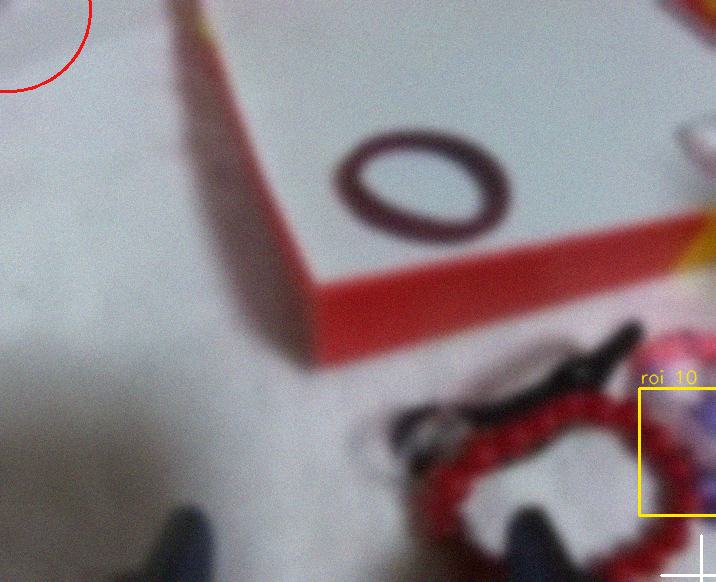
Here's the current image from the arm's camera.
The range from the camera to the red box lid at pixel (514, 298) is sixteen centimetres.
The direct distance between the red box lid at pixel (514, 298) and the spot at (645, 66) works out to seventeen centimetres.
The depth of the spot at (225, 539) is thirteen centimetres.
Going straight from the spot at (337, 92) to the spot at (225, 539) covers seventeen centimetres.
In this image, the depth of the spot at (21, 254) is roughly nineteen centimetres.
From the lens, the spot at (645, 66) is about twenty-five centimetres away.
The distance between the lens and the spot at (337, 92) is twenty-three centimetres.
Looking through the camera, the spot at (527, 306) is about sixteen centimetres away.
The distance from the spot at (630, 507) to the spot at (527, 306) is six centimetres.
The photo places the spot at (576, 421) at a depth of fourteen centimetres.
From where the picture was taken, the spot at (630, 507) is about fourteen centimetres away.
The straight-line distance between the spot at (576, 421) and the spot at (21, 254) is nineteen centimetres.
